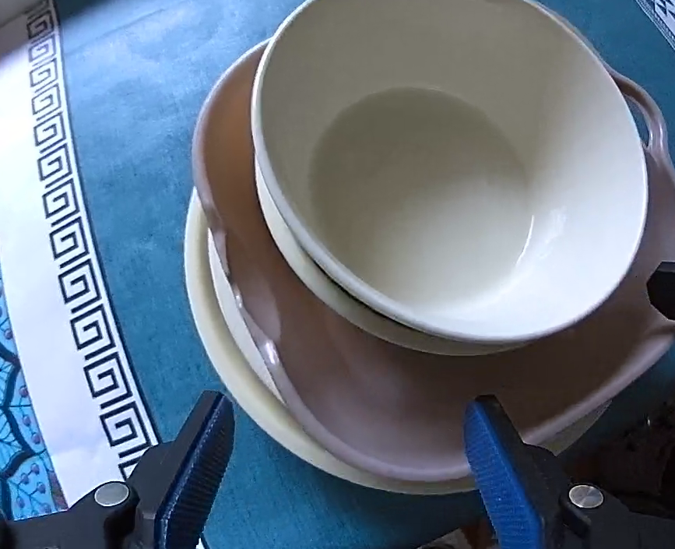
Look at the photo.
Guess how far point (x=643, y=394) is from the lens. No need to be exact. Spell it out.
twenty centimetres
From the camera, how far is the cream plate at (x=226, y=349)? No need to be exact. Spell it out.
eighteen centimetres
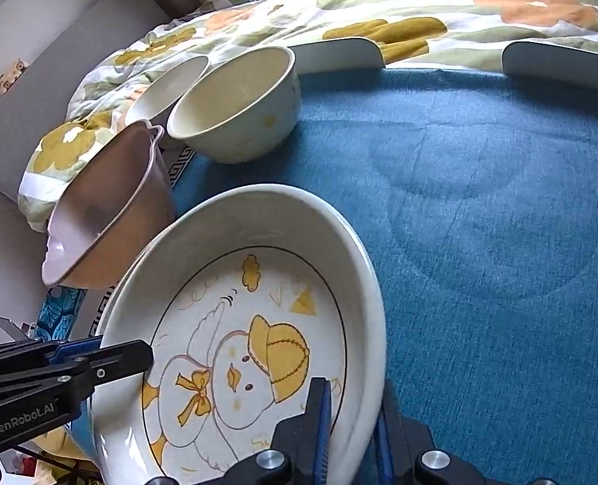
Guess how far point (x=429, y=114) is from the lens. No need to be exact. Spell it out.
twenty-four centimetres
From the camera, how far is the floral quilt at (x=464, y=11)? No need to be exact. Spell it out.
sixty centimetres
